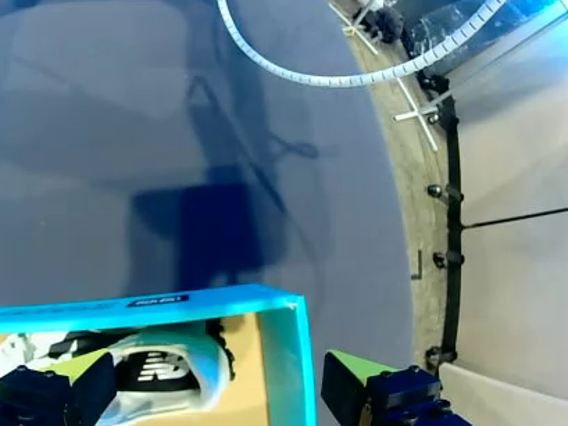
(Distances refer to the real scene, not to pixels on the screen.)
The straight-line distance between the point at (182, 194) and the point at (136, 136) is 99 millimetres.
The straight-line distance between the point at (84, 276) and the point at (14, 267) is 106 millimetres.
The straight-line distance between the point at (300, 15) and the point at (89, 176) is 443 millimetres.
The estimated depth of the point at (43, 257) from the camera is 262 millimetres.
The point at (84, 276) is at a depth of 275 millimetres.
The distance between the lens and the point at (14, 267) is 245 millimetres.
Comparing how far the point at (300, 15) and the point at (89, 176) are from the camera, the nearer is the point at (89, 176).
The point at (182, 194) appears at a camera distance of 330 millimetres.
